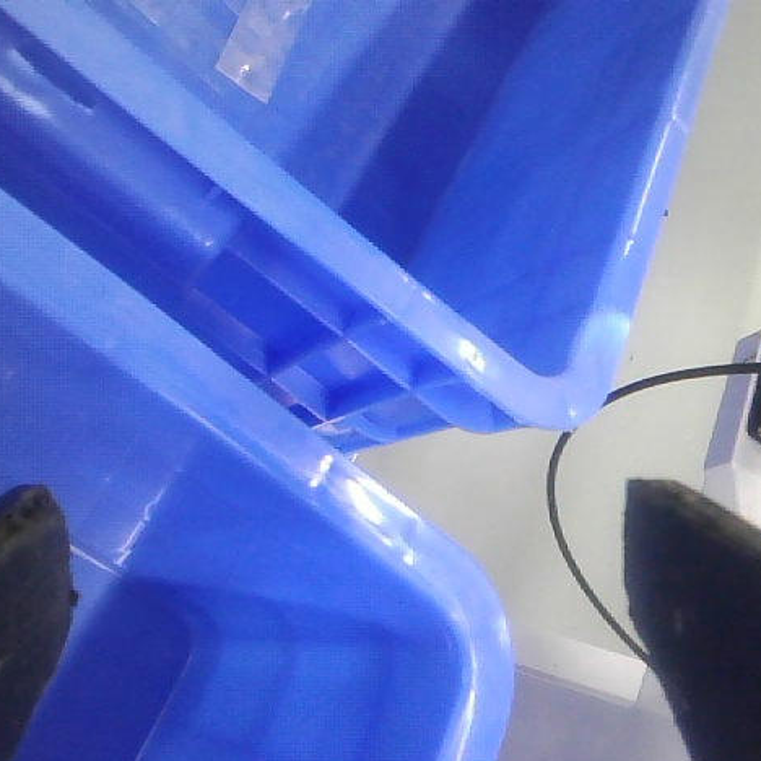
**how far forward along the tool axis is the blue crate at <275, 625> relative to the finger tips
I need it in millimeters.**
112 millimeters

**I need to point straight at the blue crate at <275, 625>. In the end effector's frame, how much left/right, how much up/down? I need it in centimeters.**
2.0 centimeters left / 9.7 centimeters down

